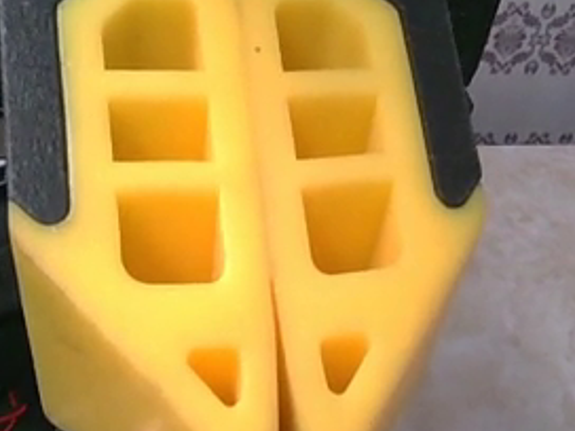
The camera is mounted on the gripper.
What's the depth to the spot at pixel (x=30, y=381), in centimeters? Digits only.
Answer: 46.0
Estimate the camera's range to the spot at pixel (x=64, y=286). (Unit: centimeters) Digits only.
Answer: 8.0
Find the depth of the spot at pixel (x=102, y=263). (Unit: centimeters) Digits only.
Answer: 8.1
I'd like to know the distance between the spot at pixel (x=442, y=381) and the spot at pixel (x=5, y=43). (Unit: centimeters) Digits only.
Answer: 46.7
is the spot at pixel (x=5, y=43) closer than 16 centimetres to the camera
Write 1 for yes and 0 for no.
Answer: 1
